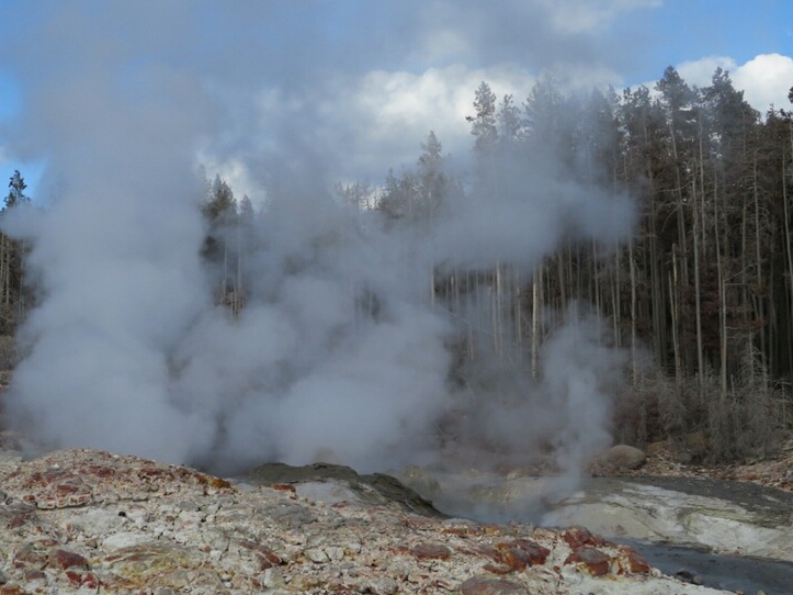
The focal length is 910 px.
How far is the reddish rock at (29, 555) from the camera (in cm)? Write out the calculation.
Endpoints: (12, 556), (45, 556)
Actual size ≈ 34.3 cm
Size in the image = 45 − 12 = 33 px
Distance = focal length × actual size ÷ size in the image = 910 × 34.3 ÷ 33 = 945.8 cm
